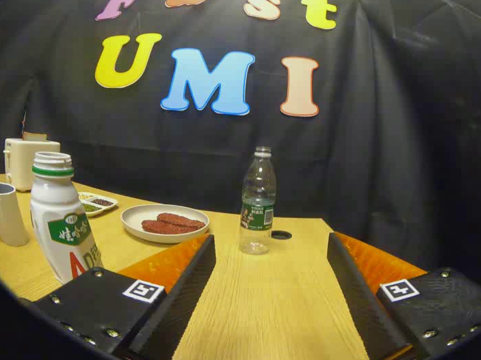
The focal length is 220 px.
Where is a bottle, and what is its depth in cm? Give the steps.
Pixel: (258, 184)
Edge pixels: (241, 198), (274, 202)
Size in pixels = sqrt((274 - 241)^2 + (202 - 198)^2) = 33 px
Physical size: about 6.0 cm
Distance from the camera = focal length * physical size / size in pixels = 220 * 6.0 / 33 = 40.0 cm
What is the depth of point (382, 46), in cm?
87.6
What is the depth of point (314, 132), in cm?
87.7
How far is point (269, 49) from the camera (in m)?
0.860
